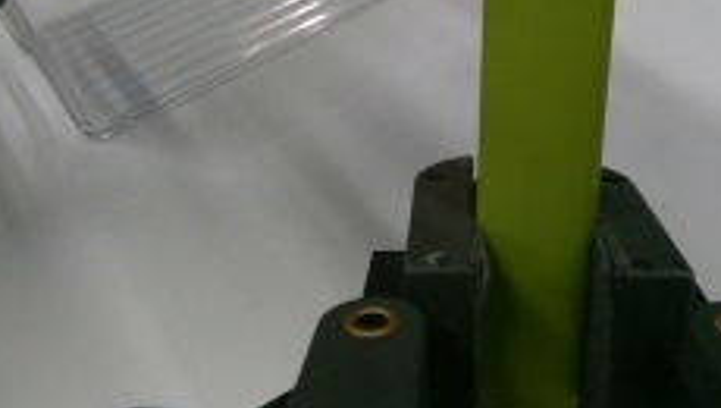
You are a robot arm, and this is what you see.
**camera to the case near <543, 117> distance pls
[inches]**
2.9 inches

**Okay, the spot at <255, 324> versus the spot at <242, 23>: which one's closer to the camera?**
the spot at <255, 324>

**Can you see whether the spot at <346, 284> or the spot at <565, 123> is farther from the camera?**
the spot at <346, 284>

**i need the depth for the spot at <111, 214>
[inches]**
9.6 inches

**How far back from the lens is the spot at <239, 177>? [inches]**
9.7 inches

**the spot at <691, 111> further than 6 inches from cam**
yep

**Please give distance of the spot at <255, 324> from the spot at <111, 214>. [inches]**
2.9 inches

